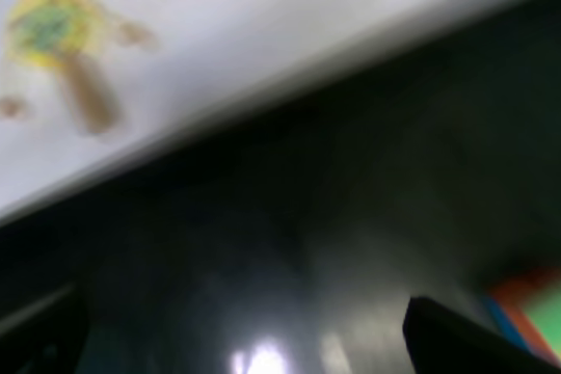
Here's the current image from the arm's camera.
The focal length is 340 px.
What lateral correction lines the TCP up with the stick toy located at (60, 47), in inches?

Left 4.5 in.

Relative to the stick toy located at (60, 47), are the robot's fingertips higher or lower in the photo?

Lower.

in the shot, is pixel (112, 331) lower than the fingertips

Yes.

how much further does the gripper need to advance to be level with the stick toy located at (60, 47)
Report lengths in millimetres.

126 mm.

